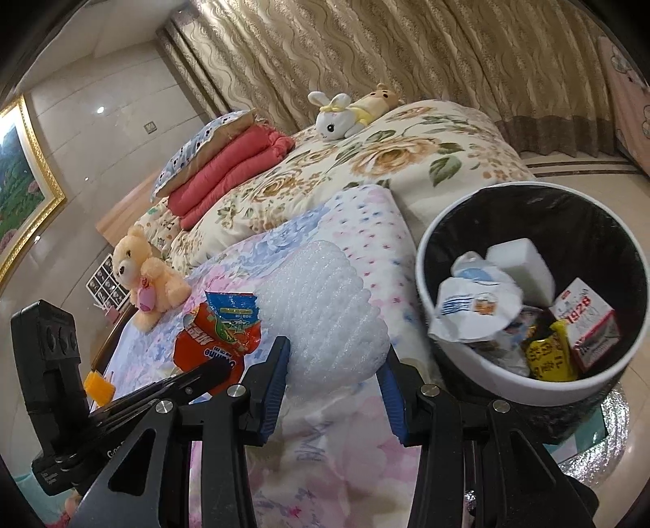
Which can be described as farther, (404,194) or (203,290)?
(203,290)

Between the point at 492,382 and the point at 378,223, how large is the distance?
24.4 cm

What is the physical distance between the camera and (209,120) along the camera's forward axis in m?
1.55

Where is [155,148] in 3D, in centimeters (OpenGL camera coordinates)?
(-120.9, 90.6, -123.8)

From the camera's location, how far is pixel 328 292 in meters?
0.11

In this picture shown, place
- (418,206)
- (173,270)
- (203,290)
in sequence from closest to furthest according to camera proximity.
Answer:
(418,206)
(203,290)
(173,270)

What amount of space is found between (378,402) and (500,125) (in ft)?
5.11

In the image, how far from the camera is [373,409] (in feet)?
0.49

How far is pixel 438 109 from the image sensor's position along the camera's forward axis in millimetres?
543

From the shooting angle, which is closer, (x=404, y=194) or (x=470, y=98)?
(x=404, y=194)

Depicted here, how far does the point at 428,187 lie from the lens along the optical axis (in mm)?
374

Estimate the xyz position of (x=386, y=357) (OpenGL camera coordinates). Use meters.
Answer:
(0.023, -0.032, -0.097)

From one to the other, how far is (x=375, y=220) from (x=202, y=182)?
86.3 centimetres

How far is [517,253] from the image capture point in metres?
0.16

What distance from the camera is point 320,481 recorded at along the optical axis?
0.13 meters

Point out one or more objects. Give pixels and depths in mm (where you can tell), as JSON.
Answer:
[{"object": "white foam net", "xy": [325, 309]}, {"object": "bin", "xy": [479, 358], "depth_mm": 107}, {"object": "gold-framed painting", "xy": [20, 179]}, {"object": "bed", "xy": [366, 163], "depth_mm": 449}, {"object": "floor", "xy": [569, 173]}]

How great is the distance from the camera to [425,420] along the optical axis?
6.7 cm

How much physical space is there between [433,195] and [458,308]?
0.32 meters
